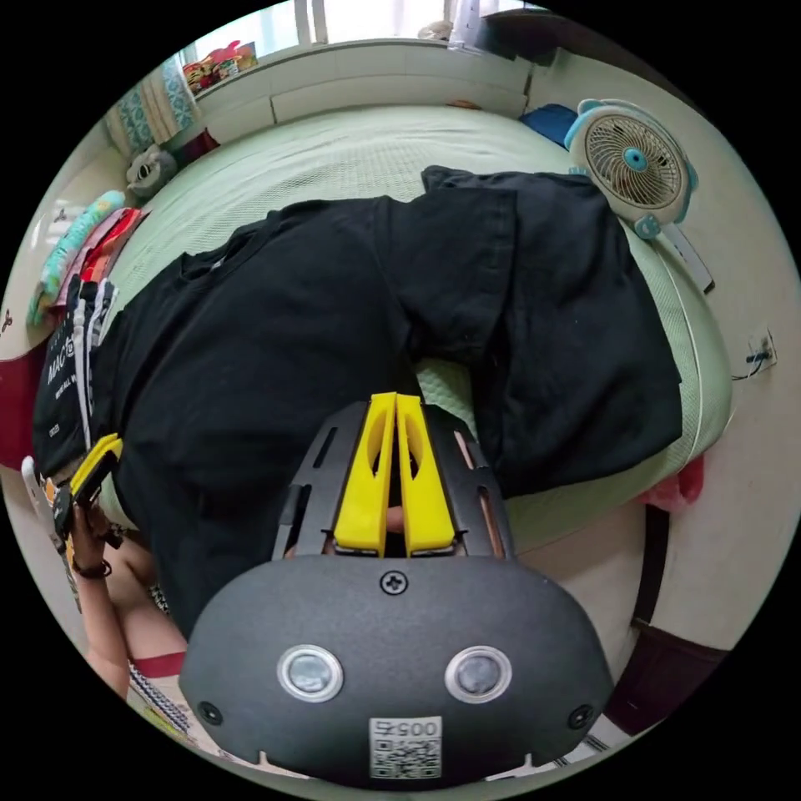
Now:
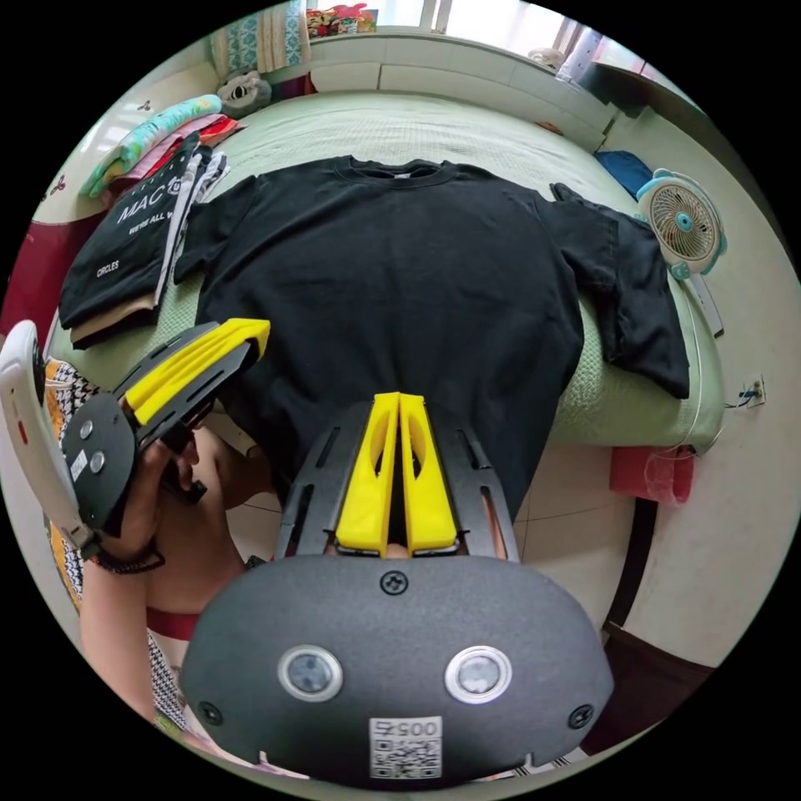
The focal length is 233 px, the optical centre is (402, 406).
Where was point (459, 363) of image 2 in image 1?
[251, 539]
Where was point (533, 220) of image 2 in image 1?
[363, 254]
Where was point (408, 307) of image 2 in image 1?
[204, 477]
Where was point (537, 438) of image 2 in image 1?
hidden
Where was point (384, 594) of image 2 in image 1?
on the gripper
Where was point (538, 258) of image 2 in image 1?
[357, 330]
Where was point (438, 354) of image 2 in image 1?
[233, 529]
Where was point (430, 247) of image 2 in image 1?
[220, 380]
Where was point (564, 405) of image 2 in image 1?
hidden
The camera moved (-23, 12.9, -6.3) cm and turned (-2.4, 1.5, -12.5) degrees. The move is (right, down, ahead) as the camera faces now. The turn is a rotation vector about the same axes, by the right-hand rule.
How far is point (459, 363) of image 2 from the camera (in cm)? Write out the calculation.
Same point in image 1: (251, 539)
Lens distortion: too large to triangulate
Depth: about 23.5 cm
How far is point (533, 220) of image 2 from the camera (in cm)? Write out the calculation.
Same point in image 1: (363, 254)
Lens distortion: too large to triangulate
Depth: about 28.4 cm
